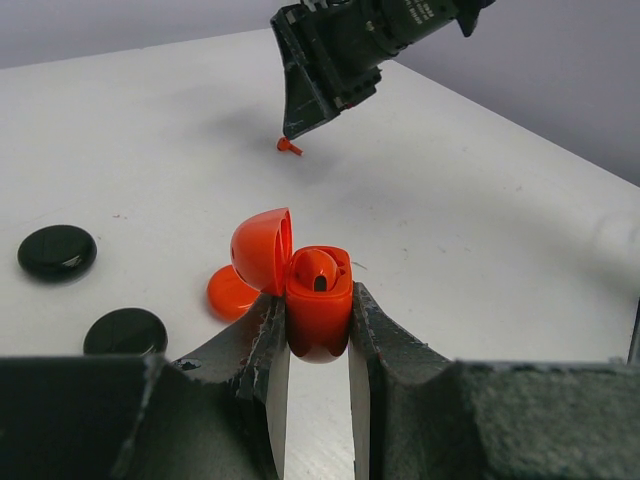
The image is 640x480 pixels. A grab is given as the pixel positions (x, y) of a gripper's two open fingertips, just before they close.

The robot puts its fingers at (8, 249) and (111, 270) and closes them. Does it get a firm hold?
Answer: Yes

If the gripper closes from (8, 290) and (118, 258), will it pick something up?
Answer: No

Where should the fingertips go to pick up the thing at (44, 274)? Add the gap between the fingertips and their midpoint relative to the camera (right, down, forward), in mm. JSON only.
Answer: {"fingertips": [[3, 275], [111, 243]], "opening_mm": 71, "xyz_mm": [-195, 11, 292]}

